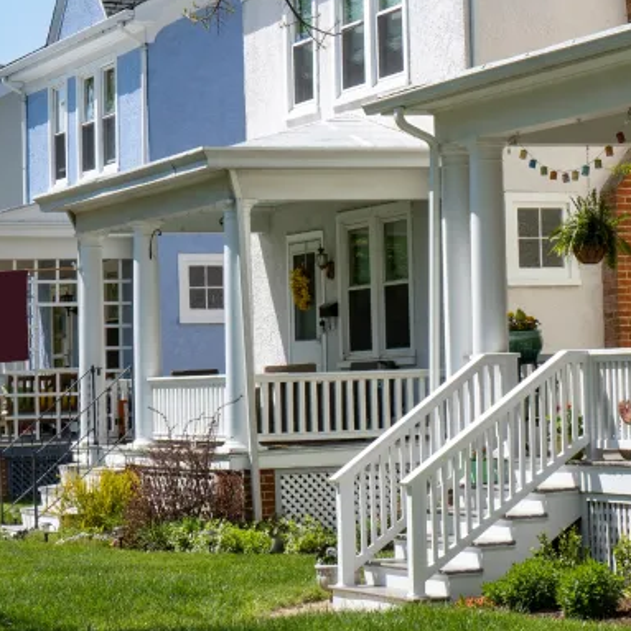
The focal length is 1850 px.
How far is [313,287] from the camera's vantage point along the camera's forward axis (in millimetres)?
22626

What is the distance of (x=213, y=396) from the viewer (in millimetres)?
19510

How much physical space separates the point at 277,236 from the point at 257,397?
15.4 feet

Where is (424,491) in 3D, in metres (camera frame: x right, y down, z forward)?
(0.78, 1.26, 13.27)

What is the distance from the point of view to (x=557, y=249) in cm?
1706

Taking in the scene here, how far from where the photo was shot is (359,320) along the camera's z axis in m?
21.7

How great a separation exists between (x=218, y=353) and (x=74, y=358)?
3.30 meters

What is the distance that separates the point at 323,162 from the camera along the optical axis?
60.2 feet

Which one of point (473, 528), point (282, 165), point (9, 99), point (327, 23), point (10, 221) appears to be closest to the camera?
point (473, 528)

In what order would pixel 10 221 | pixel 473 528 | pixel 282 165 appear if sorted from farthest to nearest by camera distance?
pixel 10 221 → pixel 282 165 → pixel 473 528

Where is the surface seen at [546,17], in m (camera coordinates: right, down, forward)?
(2.41, -3.11, 19.20)

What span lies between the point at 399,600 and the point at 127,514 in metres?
6.37

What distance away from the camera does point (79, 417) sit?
887 inches

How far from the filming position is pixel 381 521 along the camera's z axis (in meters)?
14.0

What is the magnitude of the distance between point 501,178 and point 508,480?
8.57 ft

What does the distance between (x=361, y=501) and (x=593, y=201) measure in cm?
448

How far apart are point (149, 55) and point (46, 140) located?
4.25 m

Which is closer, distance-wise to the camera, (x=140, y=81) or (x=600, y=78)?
(x=600, y=78)

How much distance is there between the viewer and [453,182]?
15.6 m

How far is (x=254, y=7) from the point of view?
23586mm

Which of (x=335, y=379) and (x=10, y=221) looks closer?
(x=335, y=379)

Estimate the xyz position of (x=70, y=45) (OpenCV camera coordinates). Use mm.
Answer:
(-3844, -4230, 28752)

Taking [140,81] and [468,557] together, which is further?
[140,81]
